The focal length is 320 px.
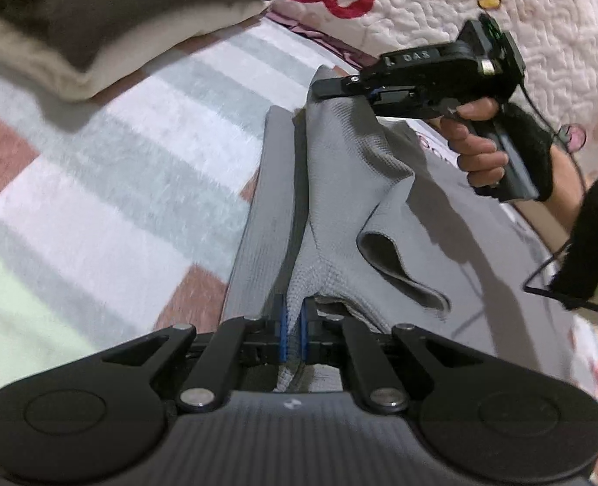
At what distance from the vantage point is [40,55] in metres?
0.16

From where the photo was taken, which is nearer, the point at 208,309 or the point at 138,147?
the point at 208,309

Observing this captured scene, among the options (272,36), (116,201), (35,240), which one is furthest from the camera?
(272,36)

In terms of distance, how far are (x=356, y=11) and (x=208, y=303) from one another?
0.47m

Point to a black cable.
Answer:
[552,293]

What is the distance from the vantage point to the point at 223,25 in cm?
32.4

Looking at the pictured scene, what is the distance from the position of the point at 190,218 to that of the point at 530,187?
283mm

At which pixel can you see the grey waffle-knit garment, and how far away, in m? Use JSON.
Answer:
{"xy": [344, 164], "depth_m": 0.238}

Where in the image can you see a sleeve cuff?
(400,263)

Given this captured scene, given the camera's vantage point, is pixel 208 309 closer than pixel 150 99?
Yes

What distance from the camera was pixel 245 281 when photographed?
0.19 m

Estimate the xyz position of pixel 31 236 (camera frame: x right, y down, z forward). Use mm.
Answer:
(-155, -2, 141)

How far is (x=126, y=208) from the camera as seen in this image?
182 mm

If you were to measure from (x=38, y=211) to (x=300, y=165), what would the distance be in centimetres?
20.7

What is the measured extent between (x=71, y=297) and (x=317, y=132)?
0.684ft

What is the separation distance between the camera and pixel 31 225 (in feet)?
0.47

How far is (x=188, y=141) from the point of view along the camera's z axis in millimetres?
232

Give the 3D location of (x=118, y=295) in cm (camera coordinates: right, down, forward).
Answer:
(-9.8, 3.0, 15.7)

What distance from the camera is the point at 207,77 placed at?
281mm

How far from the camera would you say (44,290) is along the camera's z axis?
13.4cm
